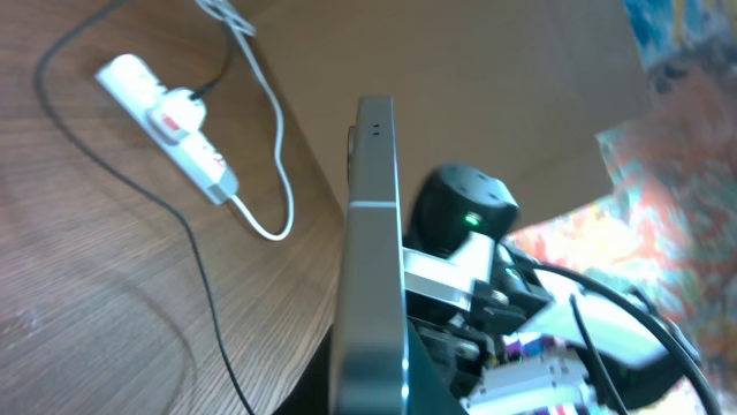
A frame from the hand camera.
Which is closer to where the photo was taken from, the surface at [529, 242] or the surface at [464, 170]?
the surface at [464, 170]

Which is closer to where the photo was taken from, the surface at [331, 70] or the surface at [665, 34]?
the surface at [331, 70]

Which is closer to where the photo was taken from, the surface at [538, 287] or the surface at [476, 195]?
the surface at [476, 195]

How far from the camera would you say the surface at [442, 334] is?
~9.4 inches

